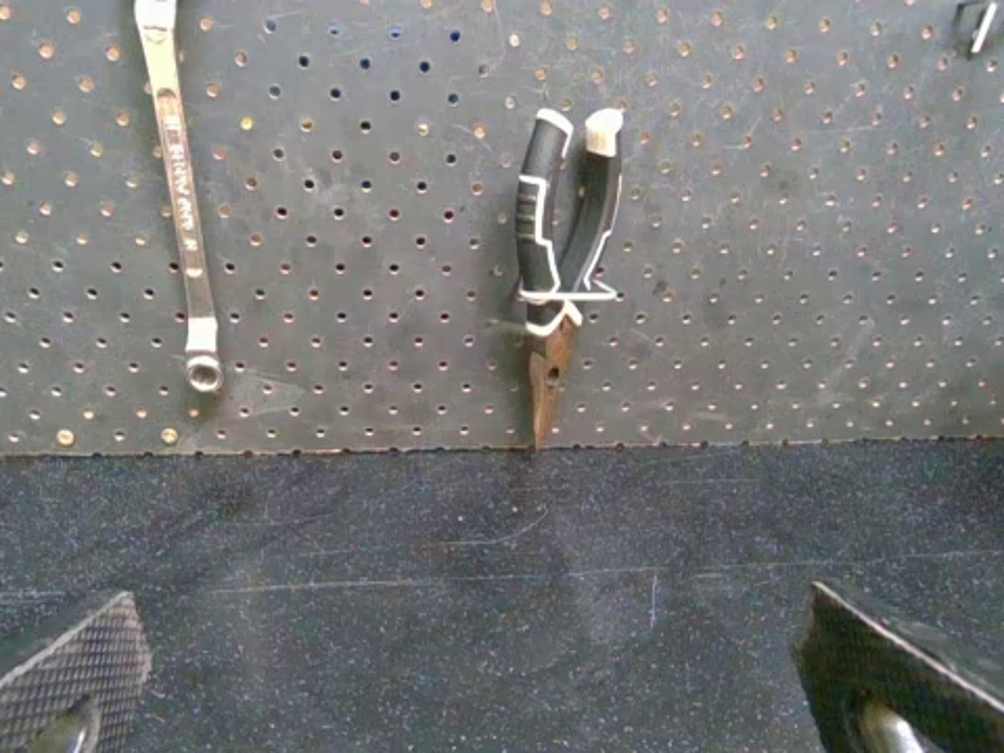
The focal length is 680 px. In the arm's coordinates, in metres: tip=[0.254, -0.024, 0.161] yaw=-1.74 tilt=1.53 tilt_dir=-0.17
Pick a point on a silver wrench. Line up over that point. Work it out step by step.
Silver wrench: at (176, 189)
Going straight down, the gripper lands: below the image
Gap right in the image ≈ -0.137 m
Gap up in the image ≈ 0.223 m
Image right, in the arm's axes = (cos(yaw), sin(yaw)) = (cos(-1.74), sin(-1.74)) = (-0.168, -0.986)
Image up, in the arm's axes = (-sin(yaw), cos(yaw)) = (0.986, -0.168)
Move = gap right × image right + gap up × image up = -0.137 × (-0.168, -0.986) + 0.223 × (0.986, -0.168) = (0.243, 0.098) m
Target = tip + move = (0.254, -0.024) + (0.243, 0.098) = (0.497, 0.074) m
Distance to move = √(0.243² + 0.098²) = 0.262 m
Lined up before moving (within 0.02 m)? 0.262 ≥ 0.02, so no
